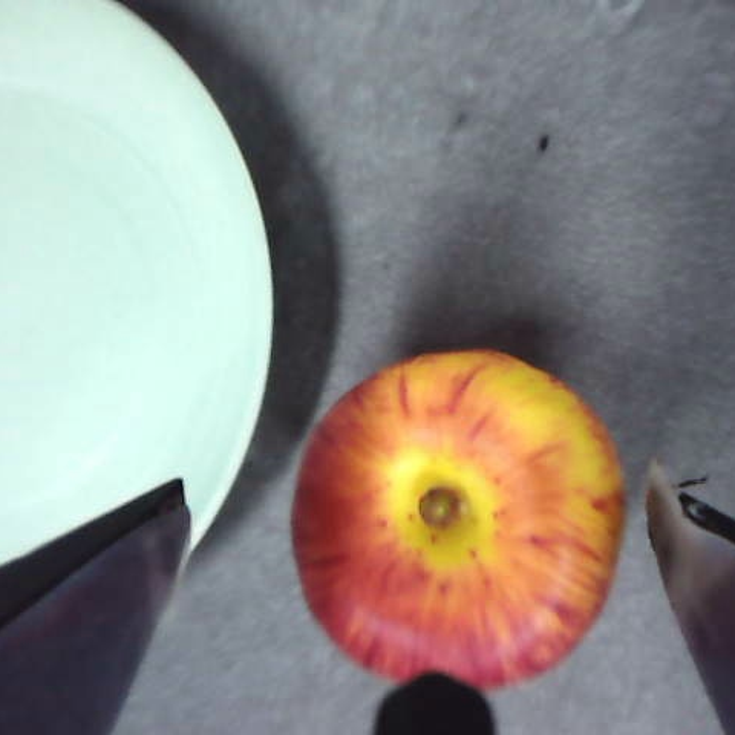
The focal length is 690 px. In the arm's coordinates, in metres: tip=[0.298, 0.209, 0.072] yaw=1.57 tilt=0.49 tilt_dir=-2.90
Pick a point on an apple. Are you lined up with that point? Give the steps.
Apple: at (457, 513)
Where the gripper would land: (423, 498)
Error right in the image: about 0.007 m
Error up in the image: about -0.003 m
Image right, in the arm's axes = (cos(yaw), sin(yaw)) = (cos(1.57), sin(1.57)) = (0.001, 1.000)
Image up, in the arm's axes = (-sin(yaw), cos(yaw)) = (-1.000, 0.001)
Move = error right * image right + error up * image up = 0.007 * (0.001, 1.000) + (-0.003) * (-1.000, 0.001) = (0.003, 0.007) m
Goal = tip + move = (0.298, 0.209) + (0.003, 0.007) = (0.301, 0.216) m
Length of the move = sqrt(0.003^2 + 0.007^2) = 0.008 m
Lined up (within 0.02 m)? 0.008 < 0.02, so yes
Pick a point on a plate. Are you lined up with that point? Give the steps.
Plate: at (60, 290)
Where the gripper would land: (423, 498)
Error right in the image: about -0.114 m
Error up in the image: about 0.054 m
Image right, in the arm's axes = (cos(yaw), sin(yaw)) = (cos(1.57), sin(1.57)) = (0.001, 1.000)
Image up, in the arm's axes = (-sin(yaw), cos(yaw)) = (-1.000, 0.001)
Move = error right * image right + error up * image up = -0.114 * (0.001, 1.000) + 0.054 * (-1.000, 0.001) = (-0.054, -0.114) m
Goal = tip + move = (0.298, 0.209) + (-0.054, -0.114) = (0.244, 0.095) m
Length of the move = sqrt((-0.054)^2 + (-0.114)^2) = 0.126 m
Lined up (within 0.02 m)? 0.126 >= 0.02, so no
